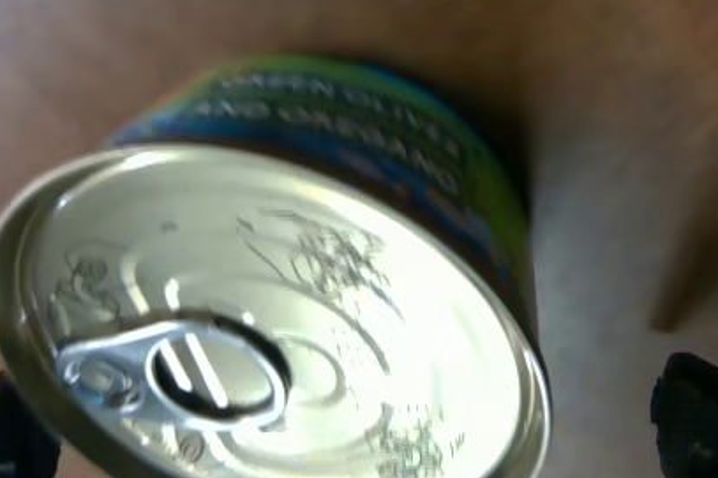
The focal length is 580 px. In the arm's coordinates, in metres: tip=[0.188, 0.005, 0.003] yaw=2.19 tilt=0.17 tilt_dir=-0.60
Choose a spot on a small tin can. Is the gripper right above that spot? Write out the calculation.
Small tin can: at (270, 344)
Where the gripper would land: (372, 388)
Error right in the image ~ -0.010 m
Error up in the image ~ 0.023 m
Image right, in the arm's axes = (cos(yaw), sin(yaw)) = (cos(2.19), sin(2.19)) = (-0.580, 0.814)
Image up, in the arm's axes = (-sin(yaw), cos(yaw)) = (-0.814, -0.580)
Move = error right * image right + error up * image up = -0.010 * (-0.580, 0.814) + 0.023 * (-0.814, -0.580) = (-0.013, -0.021) m
New position = tip + move = (0.188, 0.005) + (-0.013, -0.021) = (0.175, -0.016) m
Length of the move = sqrt((-0.013)**2 + (-0.021)**2) = 0.025 m
Lined up (within 0.02 m)? 0.025 >= 0.02, so no
